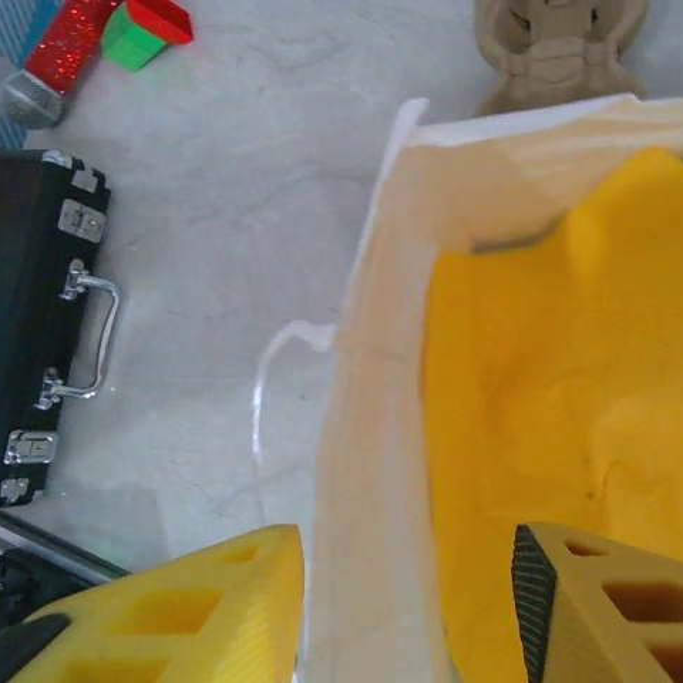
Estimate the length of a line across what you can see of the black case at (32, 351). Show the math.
Real size ≈ 29.3 cm
Opposite edges: (32, 150), (32, 500)
Size in the image = 500 − 150 = 350 px
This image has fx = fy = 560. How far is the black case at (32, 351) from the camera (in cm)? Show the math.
Depth = focal length × real size / size in the image = 560 × 29.3 / 350 = 46.9 cm
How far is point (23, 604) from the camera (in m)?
0.406
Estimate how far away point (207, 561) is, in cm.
7.6
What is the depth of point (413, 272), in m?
0.170
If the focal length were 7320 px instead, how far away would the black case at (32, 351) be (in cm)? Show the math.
Depth = focal length × real size / size in the image = 7320 × 29.3 / 350 = 612.8 cm
